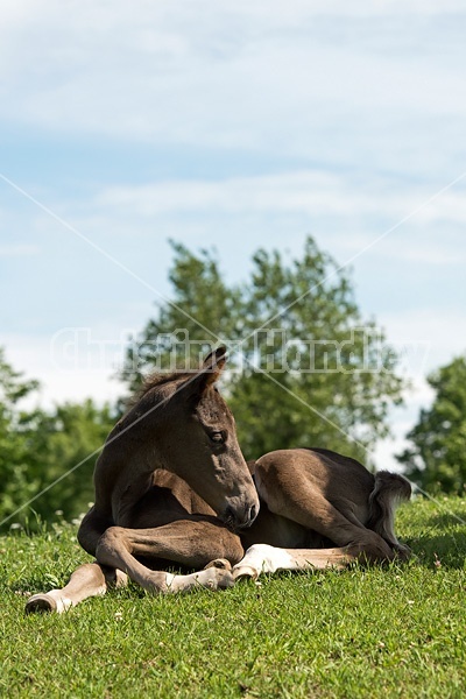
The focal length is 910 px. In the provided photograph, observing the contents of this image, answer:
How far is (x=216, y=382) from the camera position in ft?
25.8

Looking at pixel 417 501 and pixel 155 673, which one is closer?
pixel 155 673

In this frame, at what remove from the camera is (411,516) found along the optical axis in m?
11.2

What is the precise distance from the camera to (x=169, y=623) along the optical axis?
6113mm

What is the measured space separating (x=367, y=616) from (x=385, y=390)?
134 ft

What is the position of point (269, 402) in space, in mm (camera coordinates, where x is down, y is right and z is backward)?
(2503, 1733, -42875)

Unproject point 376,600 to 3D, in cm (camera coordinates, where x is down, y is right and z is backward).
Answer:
(179, 102, -646)

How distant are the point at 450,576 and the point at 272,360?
38.2 metres

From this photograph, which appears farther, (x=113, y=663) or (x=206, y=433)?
(x=206, y=433)

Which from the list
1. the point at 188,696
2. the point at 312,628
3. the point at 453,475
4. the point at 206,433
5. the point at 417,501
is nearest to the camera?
the point at 188,696

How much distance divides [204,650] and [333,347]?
4150 cm

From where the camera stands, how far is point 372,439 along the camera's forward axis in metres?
45.9

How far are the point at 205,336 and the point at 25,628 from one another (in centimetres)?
3940

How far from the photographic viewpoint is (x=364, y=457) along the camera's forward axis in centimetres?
4506

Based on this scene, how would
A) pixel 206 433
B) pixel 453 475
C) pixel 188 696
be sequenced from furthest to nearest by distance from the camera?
pixel 453 475 > pixel 206 433 > pixel 188 696

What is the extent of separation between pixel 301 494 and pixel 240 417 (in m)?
34.3

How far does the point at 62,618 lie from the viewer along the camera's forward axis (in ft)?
21.2

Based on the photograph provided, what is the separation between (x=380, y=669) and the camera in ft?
17.0

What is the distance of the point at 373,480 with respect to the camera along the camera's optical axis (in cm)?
882

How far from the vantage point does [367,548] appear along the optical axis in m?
7.73

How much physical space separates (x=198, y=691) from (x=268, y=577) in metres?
2.47

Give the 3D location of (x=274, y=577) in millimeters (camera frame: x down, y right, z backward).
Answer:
(1865, 339, -7434)

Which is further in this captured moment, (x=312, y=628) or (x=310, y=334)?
(x=310, y=334)
